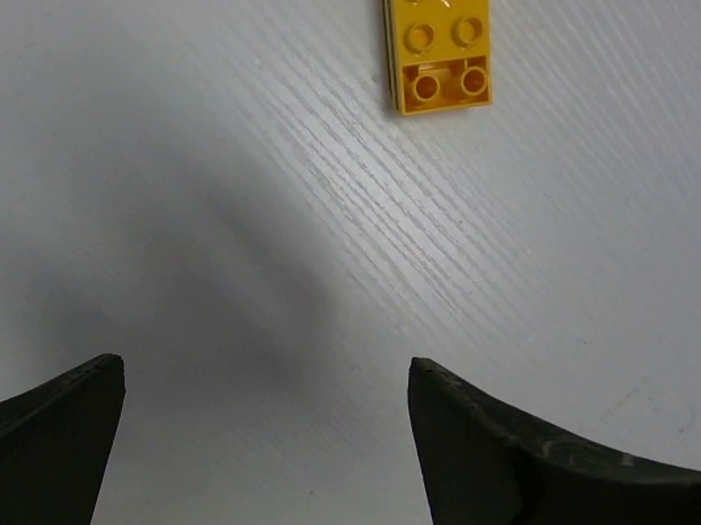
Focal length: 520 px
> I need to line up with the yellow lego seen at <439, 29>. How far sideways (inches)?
right: 2.3 in
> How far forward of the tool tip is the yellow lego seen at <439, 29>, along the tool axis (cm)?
~10.1 cm
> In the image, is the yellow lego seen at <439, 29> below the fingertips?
no
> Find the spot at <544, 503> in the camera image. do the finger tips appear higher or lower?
higher
